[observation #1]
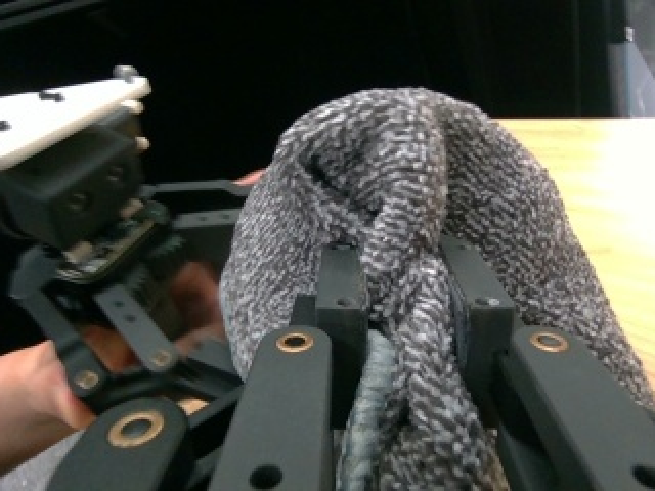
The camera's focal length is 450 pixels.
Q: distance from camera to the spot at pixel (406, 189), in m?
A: 0.086 m, roughly.
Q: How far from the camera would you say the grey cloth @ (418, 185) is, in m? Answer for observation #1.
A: 0.086 m, roughly.
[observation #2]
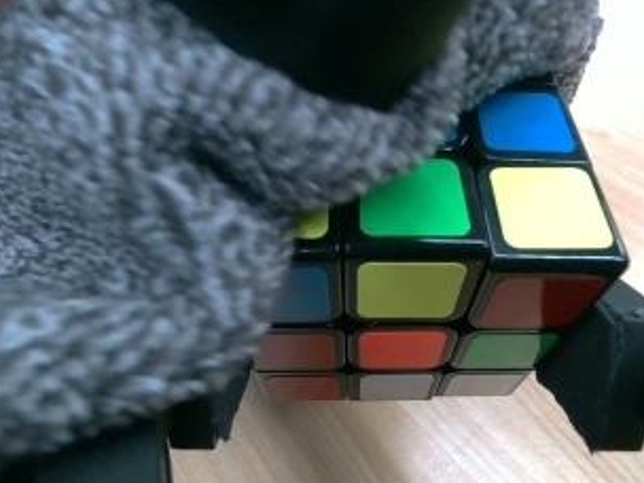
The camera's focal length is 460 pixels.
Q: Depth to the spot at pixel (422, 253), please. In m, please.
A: Maybe 0.063 m.
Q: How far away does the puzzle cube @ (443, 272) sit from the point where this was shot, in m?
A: Looks like 0.066 m.
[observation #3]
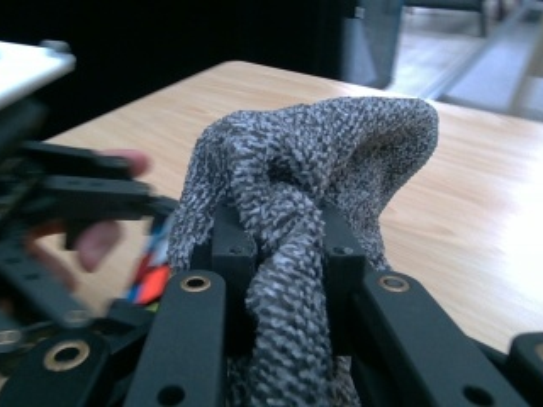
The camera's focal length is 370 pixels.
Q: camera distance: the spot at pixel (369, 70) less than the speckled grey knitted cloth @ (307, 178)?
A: No.
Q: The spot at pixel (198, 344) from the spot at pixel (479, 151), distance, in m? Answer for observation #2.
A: About 0.050 m.
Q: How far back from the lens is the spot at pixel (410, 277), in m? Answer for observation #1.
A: Approximately 0.083 m.
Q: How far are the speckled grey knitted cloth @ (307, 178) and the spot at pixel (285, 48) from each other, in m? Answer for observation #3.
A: My estimate is 1.497 m.
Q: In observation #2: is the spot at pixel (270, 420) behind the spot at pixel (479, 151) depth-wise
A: Yes.
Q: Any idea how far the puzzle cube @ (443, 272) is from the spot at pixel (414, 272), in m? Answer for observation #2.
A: The distance is about 0.004 m.
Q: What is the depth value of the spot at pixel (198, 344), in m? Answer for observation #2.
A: It's about 0.057 m away.
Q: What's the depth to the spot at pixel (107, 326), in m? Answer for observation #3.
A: It's about 0.128 m away.
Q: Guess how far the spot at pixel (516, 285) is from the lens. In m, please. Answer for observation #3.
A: About 0.271 m.
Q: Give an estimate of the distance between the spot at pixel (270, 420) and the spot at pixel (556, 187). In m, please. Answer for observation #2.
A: Estimated: 0.126 m.
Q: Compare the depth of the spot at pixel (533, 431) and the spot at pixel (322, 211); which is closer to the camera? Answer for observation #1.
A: The spot at pixel (533, 431) is closer.
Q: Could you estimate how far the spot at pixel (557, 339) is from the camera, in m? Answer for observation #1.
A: Maybe 0.069 m.
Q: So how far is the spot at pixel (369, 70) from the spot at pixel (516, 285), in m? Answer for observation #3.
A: Approximately 1.930 m.
